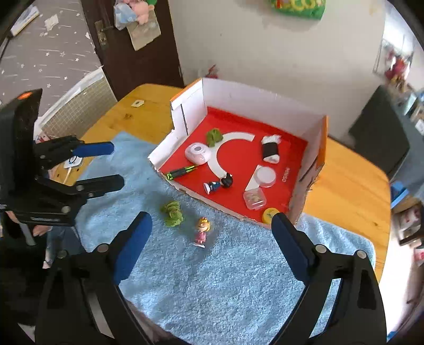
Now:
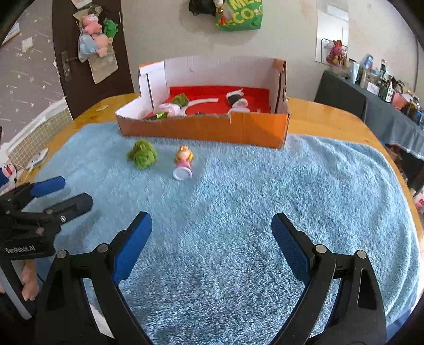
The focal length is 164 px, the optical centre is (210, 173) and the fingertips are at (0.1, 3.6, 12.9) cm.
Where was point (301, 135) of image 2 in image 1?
[309, 219]
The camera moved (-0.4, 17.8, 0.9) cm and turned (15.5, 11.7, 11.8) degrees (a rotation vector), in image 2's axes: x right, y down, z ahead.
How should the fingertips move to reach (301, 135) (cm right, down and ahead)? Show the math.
Same point in image 1: (309, 219)
Lens distortion: too large to triangulate
Depth by eye ≈ 22.2 cm
Right of the camera ≈ 14.2 cm
Down from the camera ≈ -5.9 cm
Offset = (right, down, depth) - fingertips = (14.2, -5.9, 22.2) - (0.1, 3.6, 12.9) = (14.1, -9.5, 9.3) cm
Between the fingers? no
